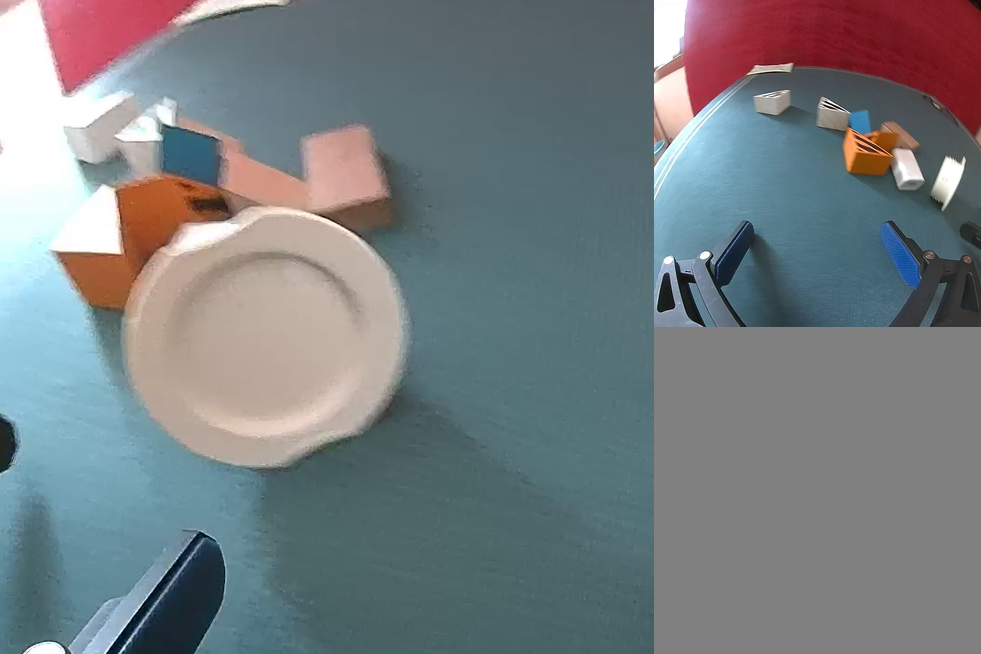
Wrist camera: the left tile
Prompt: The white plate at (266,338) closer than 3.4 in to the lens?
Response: no

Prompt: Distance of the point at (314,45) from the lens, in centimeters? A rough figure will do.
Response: 39

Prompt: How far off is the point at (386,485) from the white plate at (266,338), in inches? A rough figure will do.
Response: 2

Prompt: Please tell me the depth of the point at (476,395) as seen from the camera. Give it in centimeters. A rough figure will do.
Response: 15

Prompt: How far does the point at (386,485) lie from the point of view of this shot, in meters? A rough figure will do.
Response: 0.14

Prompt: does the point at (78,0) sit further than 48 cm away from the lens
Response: yes

